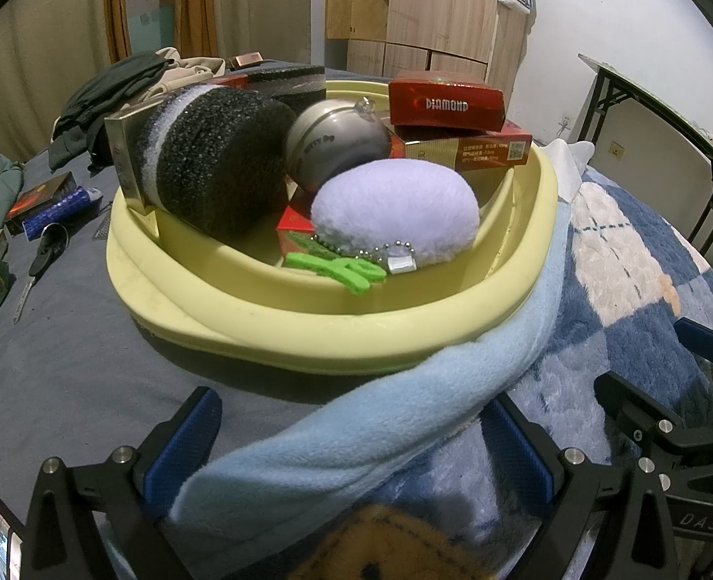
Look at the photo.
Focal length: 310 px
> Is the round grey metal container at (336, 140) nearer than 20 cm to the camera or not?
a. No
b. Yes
b.
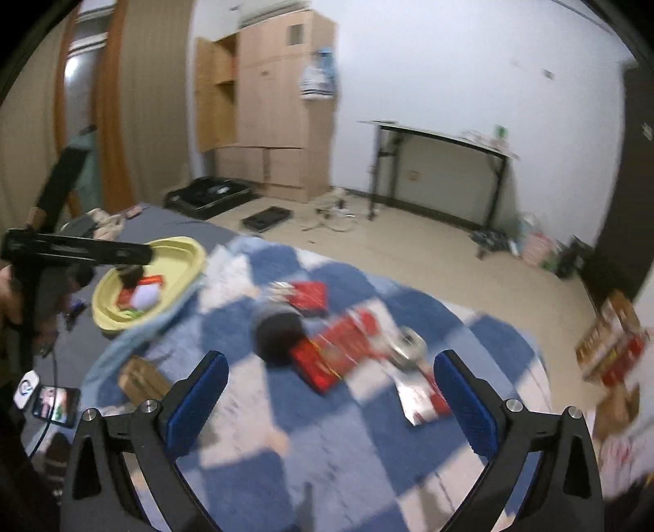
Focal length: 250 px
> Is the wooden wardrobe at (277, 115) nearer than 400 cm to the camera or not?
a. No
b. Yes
b.
